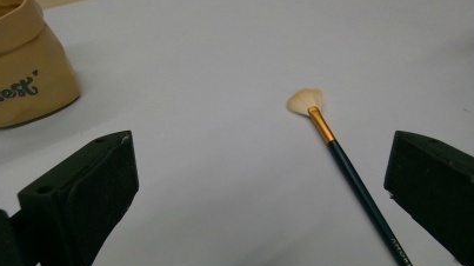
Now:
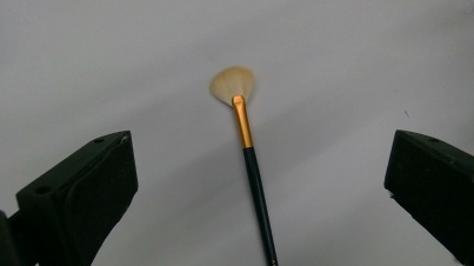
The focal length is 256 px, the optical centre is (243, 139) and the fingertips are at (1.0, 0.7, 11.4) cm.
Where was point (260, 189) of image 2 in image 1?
[351, 170]
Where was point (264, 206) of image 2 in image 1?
[361, 185]
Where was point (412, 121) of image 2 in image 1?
[473, 117]
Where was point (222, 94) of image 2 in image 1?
[299, 108]
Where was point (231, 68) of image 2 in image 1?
[303, 90]
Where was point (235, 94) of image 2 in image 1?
[310, 106]
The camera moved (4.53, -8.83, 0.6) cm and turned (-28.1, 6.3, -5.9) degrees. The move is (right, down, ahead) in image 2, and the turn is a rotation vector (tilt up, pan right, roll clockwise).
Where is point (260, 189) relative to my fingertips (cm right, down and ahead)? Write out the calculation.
In image 1: (351, 170)
Lens distortion: small
Corrected for the turn = (351, 170) rotated by (28.1, -6.3, 5.9) degrees = (326, 51)
Parallax in y = 51 − 189 = -138 px
Pixels from centre = 51 − 139 = -88 px
Depth = (focal length × move down − pixels from centre × move ahead) / parallax = (256 × (-8.83) − (-88) × 0.6) / (-138) = (-2260.48 − (-52.8)) / (-138) = -2207.68 / (-138) = 16.0 cm
Right of the camera = (x − centre x) × depth / focal length = (260 − 243) × 16.0 / 256 = 1.1 cm
Down from the camera = (y − centre y) × depth / focal length = (189 − 139) × 16.0 / 256 = 3.1 cm
Offset = (right, down, depth) − fingertips = (1.1, 3.1, 16.0) − (1.0, 0.7, 11.4) = (0.1, 2.4, 4.6) cm
Between the fingers? no
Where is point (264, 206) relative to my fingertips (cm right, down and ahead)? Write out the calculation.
In image 1: (361, 185)
Lens distortion: small
Corrected for the turn = (361, 185) rotated by (28.1, -6.3, 5.9) degrees = (332, 68)
Parallax in y = 68 − 206 = -138 px
Pixels from centre = 68 − 139 = -71 px
Depth = (focal length × move down − pixels from centre × move ahead) / parallax = (256 × (-8.83) − (-71) × 0.6) / (-138) = (-2260.48 − (-42.6)) / (-138) = -2217.88 / (-138) = 16.1 cm
Right of the camera = (x − centre x) × depth / focal length = (264 − 243) × 16.1 / 256 = 1.3 cm
Down from the camera = (y − centre y) × depth / focal length = (206 − 139) × 16.1 / 256 = 4.2 cm
Offset = (right, down, depth) − fingertips = (1.3, 4.2, 16.1) − (1.0, 0.7, 11.4) = (0.3, 3.5, 4.7) cm
Between the fingers? no
